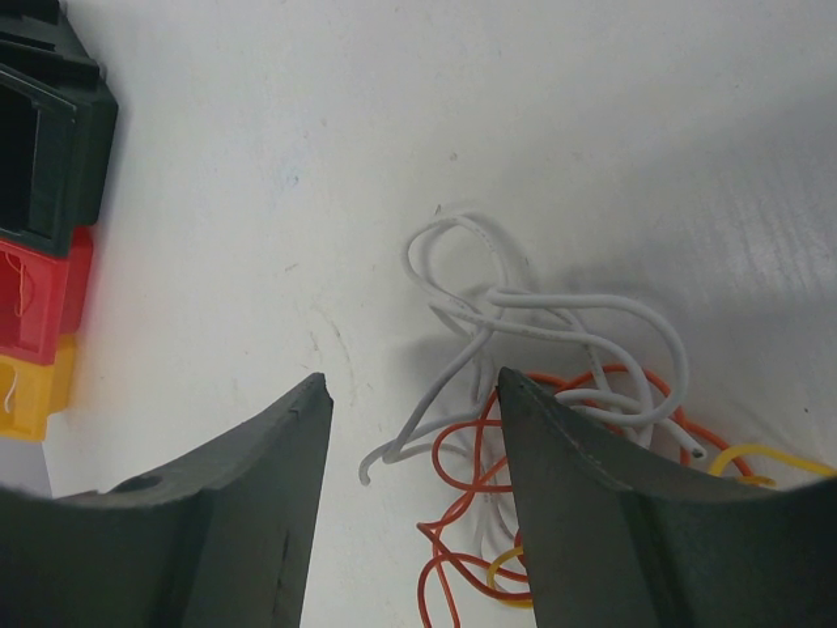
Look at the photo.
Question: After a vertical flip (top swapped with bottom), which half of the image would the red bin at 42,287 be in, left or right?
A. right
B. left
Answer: B

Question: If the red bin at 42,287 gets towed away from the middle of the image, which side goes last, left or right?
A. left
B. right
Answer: B

